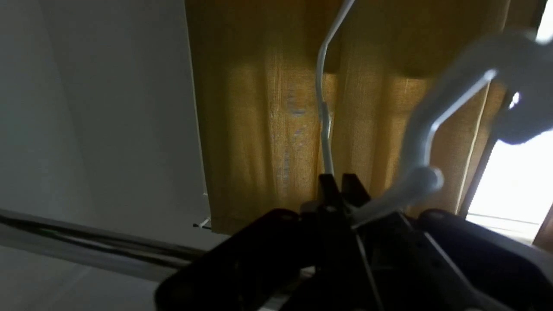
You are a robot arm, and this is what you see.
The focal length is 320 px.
closer to viewer the surface at (489, 19) vs the surface at (72, 79)	The surface at (489, 19).
camera range to the surface at (186, 131)	51.4 in.
line length the surface at (388, 98) to the surface at (346, 55)	6.8 in.
